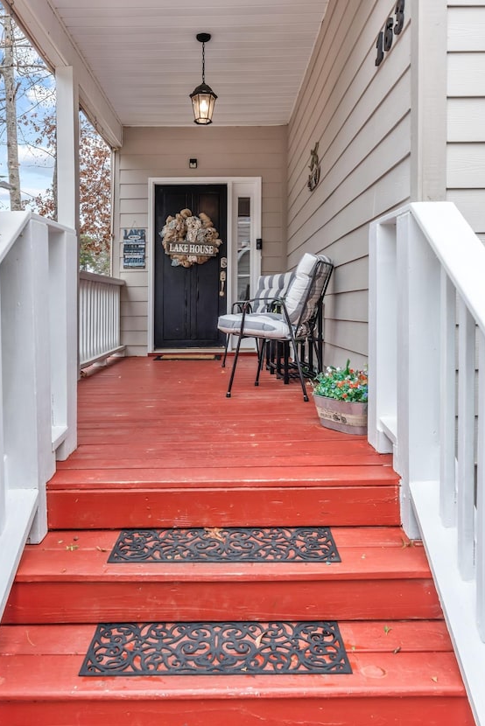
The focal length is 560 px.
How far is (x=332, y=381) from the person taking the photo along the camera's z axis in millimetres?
2336

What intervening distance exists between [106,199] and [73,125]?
2125mm

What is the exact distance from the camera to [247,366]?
5.15 metres

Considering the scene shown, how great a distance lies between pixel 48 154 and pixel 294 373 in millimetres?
2765

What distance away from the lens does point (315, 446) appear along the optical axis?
80.9 inches

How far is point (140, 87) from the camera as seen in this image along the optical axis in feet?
16.9

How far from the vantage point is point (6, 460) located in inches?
61.4

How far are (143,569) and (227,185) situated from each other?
532 centimetres

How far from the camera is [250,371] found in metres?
4.71

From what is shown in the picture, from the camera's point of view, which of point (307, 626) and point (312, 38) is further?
point (312, 38)

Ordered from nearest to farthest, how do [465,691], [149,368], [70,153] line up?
[465,691]
[70,153]
[149,368]

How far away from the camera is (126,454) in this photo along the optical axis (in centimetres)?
197

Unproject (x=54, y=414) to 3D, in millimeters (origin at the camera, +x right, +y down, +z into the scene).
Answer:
(-644, 177, 1905)

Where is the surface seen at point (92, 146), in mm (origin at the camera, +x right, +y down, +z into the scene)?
(-1657, -2387, 6208)

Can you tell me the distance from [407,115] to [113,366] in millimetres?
3658

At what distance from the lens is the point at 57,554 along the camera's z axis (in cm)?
152

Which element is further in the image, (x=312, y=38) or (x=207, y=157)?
(x=207, y=157)

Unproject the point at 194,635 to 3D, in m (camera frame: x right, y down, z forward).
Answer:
(-0.12, 0.68, 1.37)

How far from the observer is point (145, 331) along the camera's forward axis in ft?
20.5

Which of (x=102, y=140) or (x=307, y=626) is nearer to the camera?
(x=307, y=626)

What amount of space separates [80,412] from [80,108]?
10.7ft

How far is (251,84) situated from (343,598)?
15.7 feet

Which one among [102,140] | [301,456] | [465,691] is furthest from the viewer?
[102,140]
